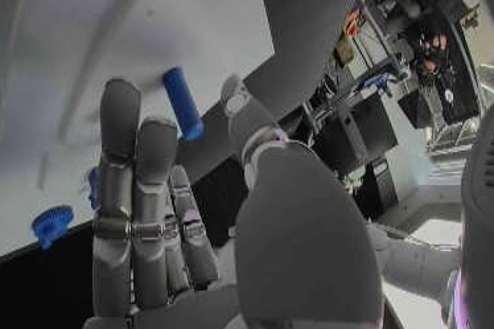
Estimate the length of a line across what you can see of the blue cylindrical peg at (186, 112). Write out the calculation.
Actual span ~ 4.6 cm
Edge pixels: (171, 69), (196, 139)
Span in pixels = sqrt((196 - 171)**2 + (139 - 69)**2) = 74 px
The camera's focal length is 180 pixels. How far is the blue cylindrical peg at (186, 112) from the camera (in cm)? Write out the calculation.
Depth = focal length * actual span / span in pixels = 180 * 4.6 / 74 = 11.2 cm
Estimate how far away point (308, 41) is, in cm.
19.7
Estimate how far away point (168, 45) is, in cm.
9.7
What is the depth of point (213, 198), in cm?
169.7
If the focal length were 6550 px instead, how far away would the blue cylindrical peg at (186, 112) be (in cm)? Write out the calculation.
Depth = focal length * actual span / span in pixels = 6550 * 4.6 / 74 = 407.2 cm
